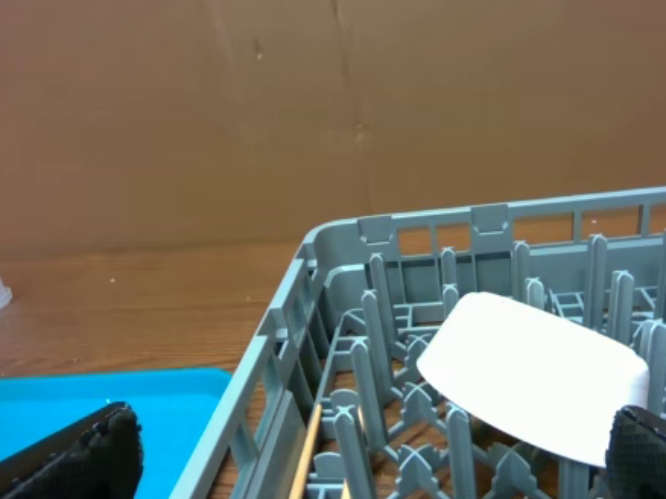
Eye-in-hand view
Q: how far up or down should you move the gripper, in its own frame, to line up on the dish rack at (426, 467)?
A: down: 14.9 centimetres
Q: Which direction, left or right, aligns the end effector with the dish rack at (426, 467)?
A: right
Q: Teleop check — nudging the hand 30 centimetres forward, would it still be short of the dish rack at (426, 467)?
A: no
